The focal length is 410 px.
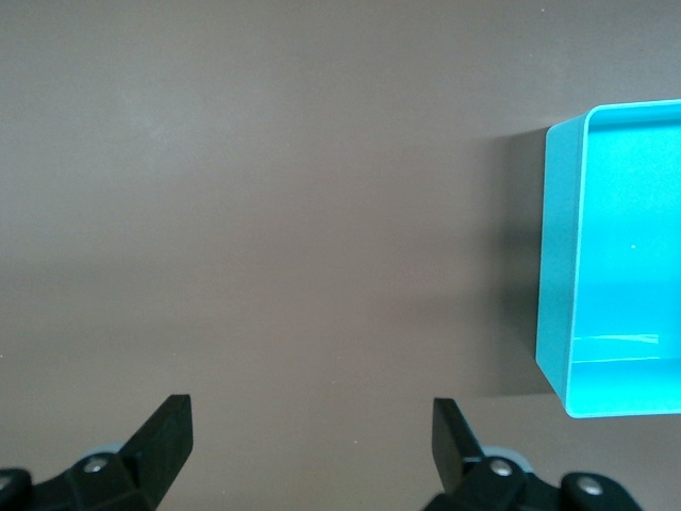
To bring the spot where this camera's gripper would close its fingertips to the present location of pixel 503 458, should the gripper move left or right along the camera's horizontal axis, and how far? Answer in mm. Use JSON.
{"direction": "right", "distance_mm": 53}

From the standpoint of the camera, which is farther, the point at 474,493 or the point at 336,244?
the point at 336,244

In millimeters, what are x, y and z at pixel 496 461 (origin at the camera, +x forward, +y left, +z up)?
(106, -40, -53)

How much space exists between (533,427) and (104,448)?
23.72 inches

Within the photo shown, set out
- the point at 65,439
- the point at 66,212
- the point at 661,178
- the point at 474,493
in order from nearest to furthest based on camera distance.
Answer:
the point at 474,493
the point at 661,178
the point at 66,212
the point at 65,439

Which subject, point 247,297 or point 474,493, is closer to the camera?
point 474,493

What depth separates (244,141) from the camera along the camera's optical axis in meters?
0.485

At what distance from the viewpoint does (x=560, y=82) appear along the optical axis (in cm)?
46.1

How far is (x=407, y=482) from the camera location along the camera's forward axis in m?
0.581

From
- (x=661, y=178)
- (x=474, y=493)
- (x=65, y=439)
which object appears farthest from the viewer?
(x=65, y=439)

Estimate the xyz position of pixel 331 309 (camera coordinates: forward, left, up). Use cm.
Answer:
(52.8, 1.5, -6.7)

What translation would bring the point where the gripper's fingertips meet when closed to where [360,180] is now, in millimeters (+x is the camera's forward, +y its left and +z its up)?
(328, -31, 151)

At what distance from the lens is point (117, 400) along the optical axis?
566 millimetres

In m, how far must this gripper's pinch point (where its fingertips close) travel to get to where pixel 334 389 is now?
0.405

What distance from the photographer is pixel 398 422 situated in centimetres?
56.0

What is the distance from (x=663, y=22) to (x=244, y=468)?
29.69 inches

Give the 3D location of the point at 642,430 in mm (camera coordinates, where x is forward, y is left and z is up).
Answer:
(553, -405, -235)

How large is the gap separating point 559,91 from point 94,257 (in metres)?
0.596

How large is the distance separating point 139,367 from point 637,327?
65.3 cm

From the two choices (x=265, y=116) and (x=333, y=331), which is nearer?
(x=265, y=116)

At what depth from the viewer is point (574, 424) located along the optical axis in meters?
0.554

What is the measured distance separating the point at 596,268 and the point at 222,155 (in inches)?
18.70

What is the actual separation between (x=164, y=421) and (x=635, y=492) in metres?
0.703

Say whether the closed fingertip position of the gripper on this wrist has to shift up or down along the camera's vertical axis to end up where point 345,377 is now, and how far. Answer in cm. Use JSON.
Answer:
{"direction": "down", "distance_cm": 10.0}

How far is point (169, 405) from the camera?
0.139 meters

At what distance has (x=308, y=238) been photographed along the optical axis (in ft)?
1.668

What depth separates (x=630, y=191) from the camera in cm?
48.1
